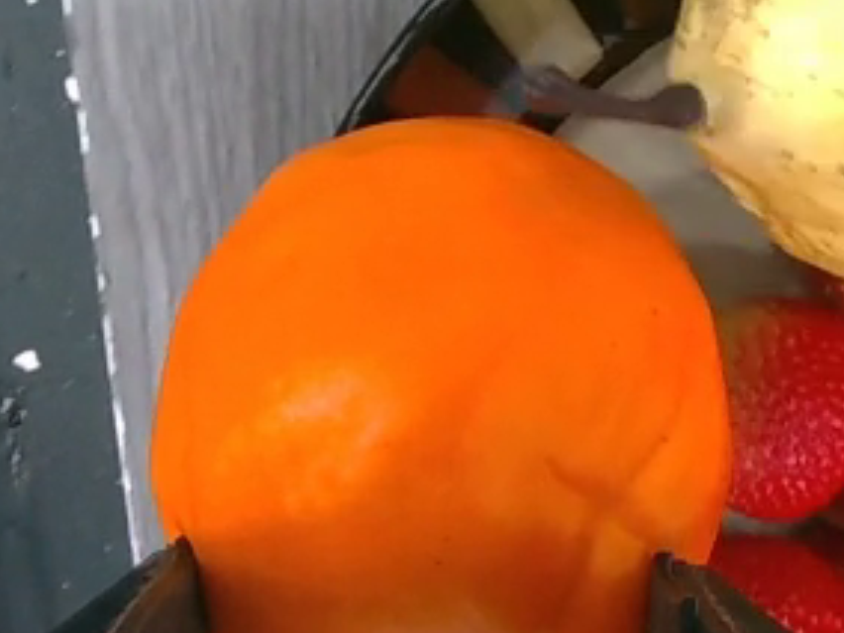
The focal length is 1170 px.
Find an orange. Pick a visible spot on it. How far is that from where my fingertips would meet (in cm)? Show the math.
Where the fingertips would meet: at (443, 585), depth ~ 14.9 cm
Orange: at (438, 438), depth ~ 12.5 cm
Ahead = object depth - fingertip depth = 12.5 - 14.9 = -2.4 cm
Right of the fingertips ~ 0.0 cm
Down from the fingertips ~ -1.9 cm
Straight-line distance = sqrt(ahead**2 + right**2 + down**2) = sqrt((-2.4)**2 + 0.0**2 + (-1.9)**2) = 3.1 cm
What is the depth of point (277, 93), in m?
0.197
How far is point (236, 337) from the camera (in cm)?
13.1
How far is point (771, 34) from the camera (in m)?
0.128
